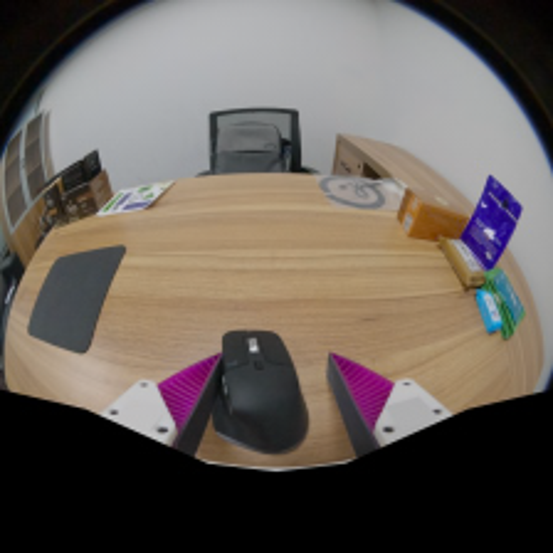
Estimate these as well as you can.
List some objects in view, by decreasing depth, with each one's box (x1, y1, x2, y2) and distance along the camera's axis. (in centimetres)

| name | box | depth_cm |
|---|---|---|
| black office chair | [198, 109, 316, 175] | 75.7 |
| white green paper leaflet | [96, 180, 175, 217] | 43.5 |
| brown box | [397, 188, 469, 242] | 31.3 |

